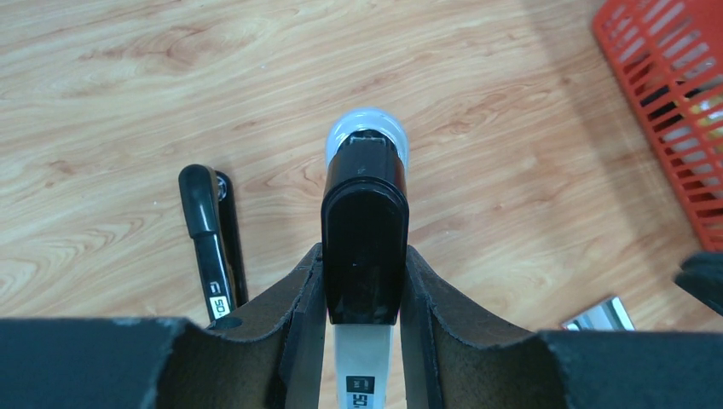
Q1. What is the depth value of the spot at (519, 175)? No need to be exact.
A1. 41 centimetres.

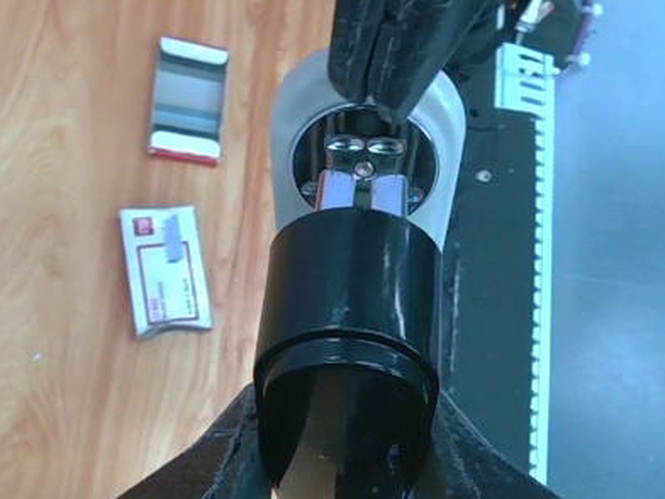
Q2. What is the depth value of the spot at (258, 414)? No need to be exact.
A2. 12 centimetres.

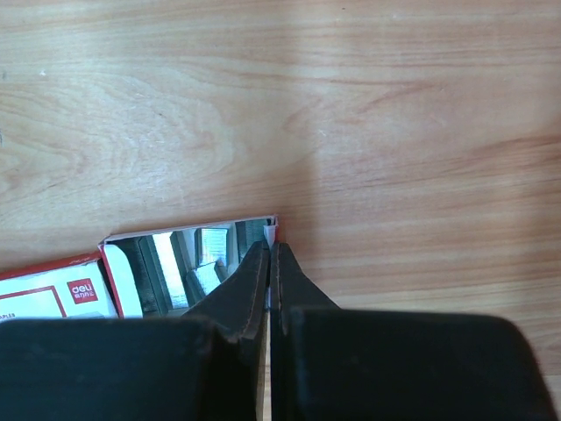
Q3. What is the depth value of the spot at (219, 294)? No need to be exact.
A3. 9 centimetres.

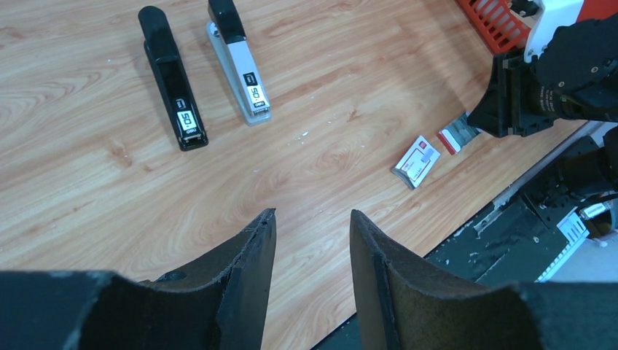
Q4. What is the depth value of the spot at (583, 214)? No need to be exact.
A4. 49 centimetres.

